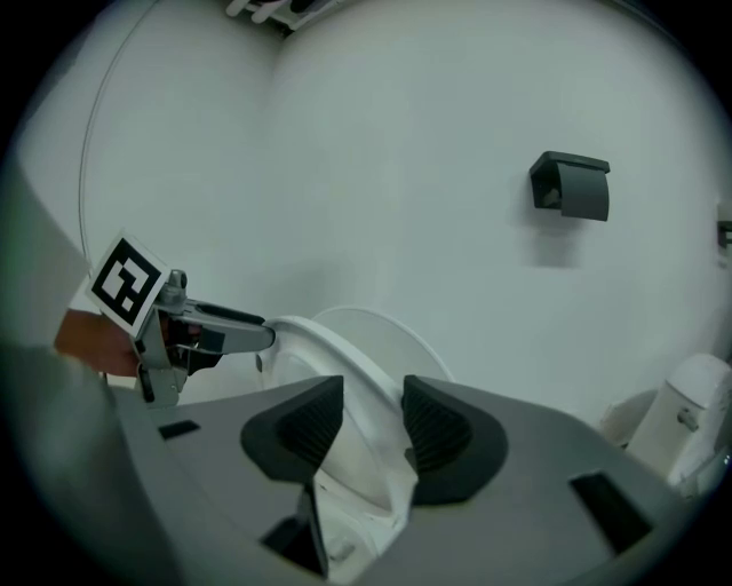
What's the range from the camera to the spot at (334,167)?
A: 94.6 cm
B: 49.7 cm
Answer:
B
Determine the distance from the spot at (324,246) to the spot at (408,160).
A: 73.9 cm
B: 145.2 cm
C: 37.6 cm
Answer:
C
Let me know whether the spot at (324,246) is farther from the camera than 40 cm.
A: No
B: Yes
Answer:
B
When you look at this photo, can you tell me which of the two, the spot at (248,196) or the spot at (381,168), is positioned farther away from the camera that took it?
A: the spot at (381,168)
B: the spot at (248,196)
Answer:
B
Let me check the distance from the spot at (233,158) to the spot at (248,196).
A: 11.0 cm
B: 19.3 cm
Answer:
B
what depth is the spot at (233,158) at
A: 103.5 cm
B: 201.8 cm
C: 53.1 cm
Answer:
C
